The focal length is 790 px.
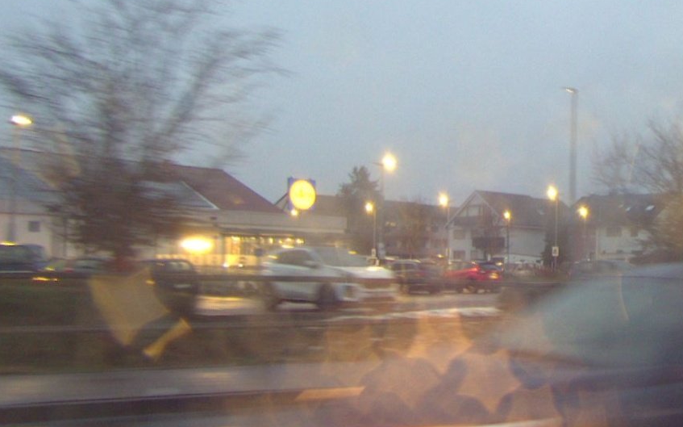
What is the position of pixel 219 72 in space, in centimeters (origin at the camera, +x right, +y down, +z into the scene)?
(-247, -288, 1786)

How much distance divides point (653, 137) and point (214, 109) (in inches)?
536

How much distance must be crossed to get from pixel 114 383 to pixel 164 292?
844 cm

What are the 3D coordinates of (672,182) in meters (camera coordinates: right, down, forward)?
(9.76, -0.93, 22.21)

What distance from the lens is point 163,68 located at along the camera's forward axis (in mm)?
16887

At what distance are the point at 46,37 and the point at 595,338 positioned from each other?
14.9 meters

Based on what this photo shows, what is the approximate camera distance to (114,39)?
52.0 ft

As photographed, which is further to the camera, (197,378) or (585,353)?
(197,378)

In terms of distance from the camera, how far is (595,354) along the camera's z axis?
3.29 meters

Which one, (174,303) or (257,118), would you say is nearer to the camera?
(174,303)

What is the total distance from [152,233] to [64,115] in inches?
106

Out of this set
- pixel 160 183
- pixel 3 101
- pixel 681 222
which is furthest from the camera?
pixel 681 222

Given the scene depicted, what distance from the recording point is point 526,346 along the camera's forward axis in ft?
11.8

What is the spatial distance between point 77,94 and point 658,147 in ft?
49.1

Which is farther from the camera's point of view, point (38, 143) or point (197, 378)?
point (38, 143)

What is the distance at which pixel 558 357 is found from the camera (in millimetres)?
3444

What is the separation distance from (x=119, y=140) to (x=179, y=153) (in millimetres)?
1274

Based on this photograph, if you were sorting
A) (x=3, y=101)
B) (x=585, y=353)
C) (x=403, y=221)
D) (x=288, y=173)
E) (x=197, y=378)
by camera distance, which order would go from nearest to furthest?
(x=585, y=353) → (x=197, y=378) → (x=3, y=101) → (x=403, y=221) → (x=288, y=173)

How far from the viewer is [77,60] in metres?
15.7

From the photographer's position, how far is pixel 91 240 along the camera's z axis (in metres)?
16.7

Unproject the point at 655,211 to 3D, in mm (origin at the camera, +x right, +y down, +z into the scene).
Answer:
(9875, -106, 23729)

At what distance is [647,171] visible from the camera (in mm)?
24135

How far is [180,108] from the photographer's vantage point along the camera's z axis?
55.9ft
